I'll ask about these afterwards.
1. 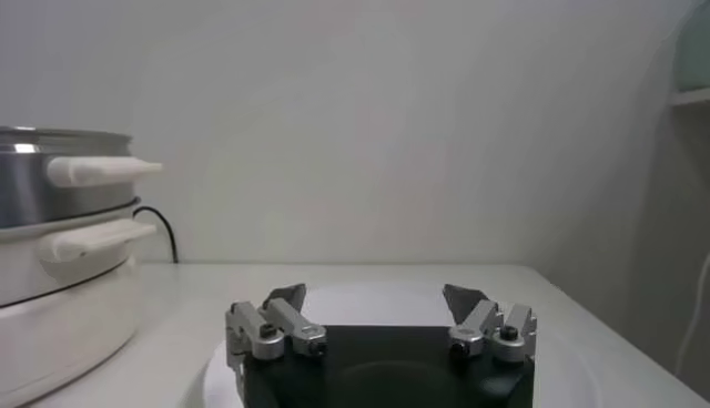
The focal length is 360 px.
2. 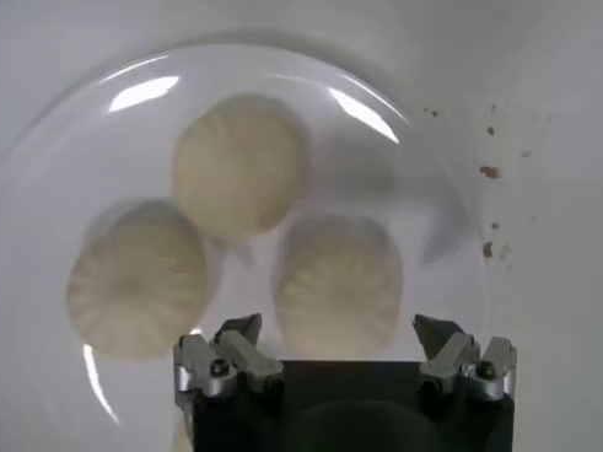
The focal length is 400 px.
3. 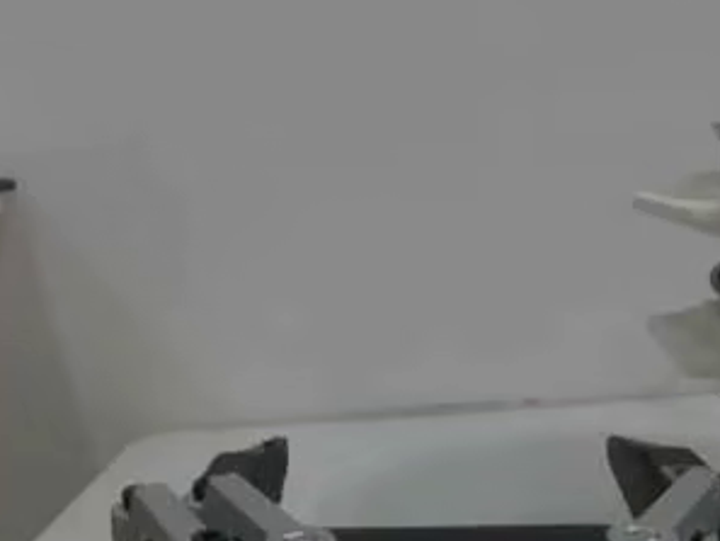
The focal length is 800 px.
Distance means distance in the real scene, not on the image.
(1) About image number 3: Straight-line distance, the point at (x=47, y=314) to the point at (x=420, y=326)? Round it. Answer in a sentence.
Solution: The segment joining the point at (x=47, y=314) and the point at (x=420, y=326) has a length of 31 cm.
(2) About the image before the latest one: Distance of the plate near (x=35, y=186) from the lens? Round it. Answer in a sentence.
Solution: From the lens, the plate near (x=35, y=186) is about 24 cm away.
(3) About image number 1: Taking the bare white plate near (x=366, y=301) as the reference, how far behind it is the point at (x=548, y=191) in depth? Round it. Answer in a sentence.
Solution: Taking the bare white plate near (x=366, y=301) as the reference, the point at (x=548, y=191) is farther away by 15 cm.
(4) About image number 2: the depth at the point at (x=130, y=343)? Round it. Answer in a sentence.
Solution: The picture puts the point at (x=130, y=343) at a depth of 25 cm.
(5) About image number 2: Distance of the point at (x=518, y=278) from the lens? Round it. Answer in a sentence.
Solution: The distance from the camera to the point at (x=518, y=278) is 27 cm.
